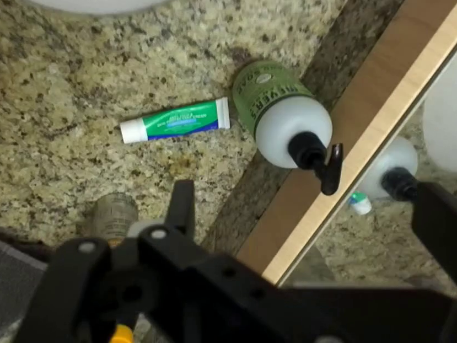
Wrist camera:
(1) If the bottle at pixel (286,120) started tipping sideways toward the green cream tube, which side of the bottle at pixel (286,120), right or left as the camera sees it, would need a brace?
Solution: left
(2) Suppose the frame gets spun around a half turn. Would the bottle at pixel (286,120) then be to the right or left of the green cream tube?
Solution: left
